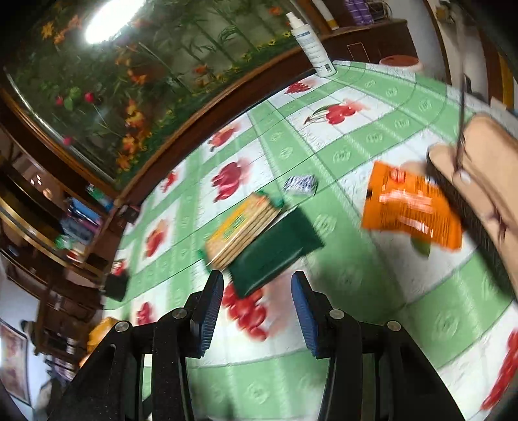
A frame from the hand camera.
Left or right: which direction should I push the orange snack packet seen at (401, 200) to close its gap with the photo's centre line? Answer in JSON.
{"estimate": "left"}
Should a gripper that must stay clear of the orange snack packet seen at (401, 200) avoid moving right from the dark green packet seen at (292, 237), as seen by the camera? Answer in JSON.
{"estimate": "yes"}
